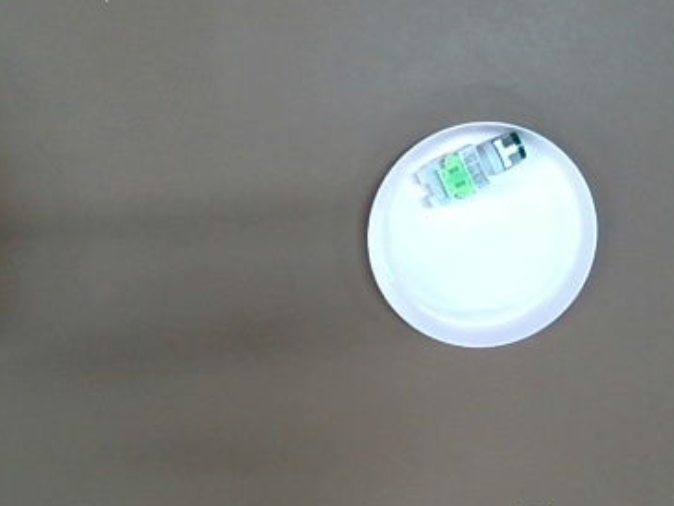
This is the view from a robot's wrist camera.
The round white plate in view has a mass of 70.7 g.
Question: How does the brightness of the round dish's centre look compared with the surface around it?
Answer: Very bright, nearly overexposed

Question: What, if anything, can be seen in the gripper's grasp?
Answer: Nothing visible

Question: Does the thing located at (x=497, y=283) have a width larger than 300 mm?
Answer: No

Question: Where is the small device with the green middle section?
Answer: On the white plate

Question: What's the camera's distance to the green switch located at (x=455, y=178), in mm? Digits only.
Answer: 555

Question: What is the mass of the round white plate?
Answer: The round white plate has a mass of 70.7 g.

